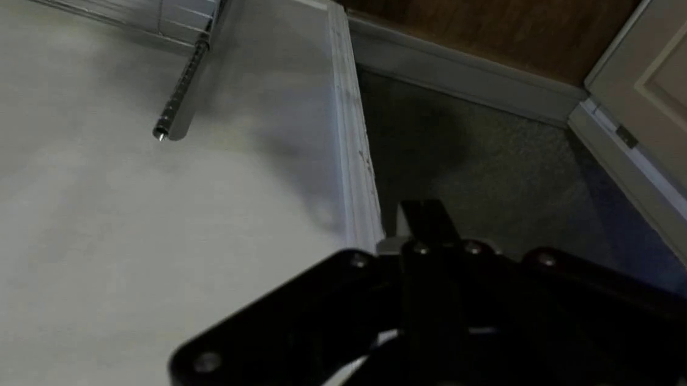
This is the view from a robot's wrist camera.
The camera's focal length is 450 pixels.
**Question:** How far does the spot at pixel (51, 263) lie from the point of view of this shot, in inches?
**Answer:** 18.2 in

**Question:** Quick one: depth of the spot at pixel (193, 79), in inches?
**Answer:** 30.7 in

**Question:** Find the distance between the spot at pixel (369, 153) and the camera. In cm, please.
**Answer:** 76.6 cm

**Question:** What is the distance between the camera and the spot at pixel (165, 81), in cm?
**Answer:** 75.7 cm

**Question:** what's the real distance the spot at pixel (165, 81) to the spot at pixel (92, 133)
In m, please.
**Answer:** 0.181 m

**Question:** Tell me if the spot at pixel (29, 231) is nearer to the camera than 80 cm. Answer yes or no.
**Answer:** yes

